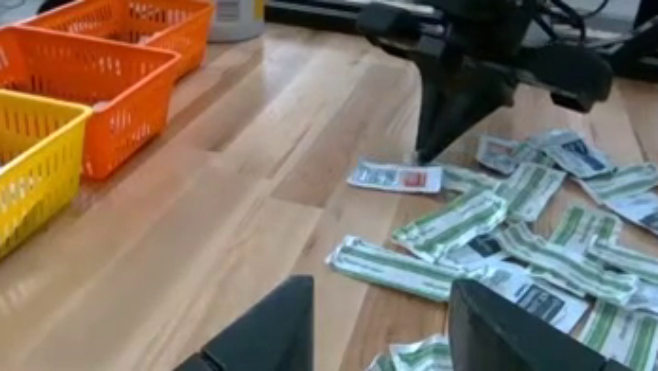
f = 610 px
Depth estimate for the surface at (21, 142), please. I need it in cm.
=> 38.1 centimetres
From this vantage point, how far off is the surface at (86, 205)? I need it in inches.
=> 15.1 inches
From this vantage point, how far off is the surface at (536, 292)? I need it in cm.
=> 33.4 centimetres
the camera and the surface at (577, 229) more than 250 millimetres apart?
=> yes
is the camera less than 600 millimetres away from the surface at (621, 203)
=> yes
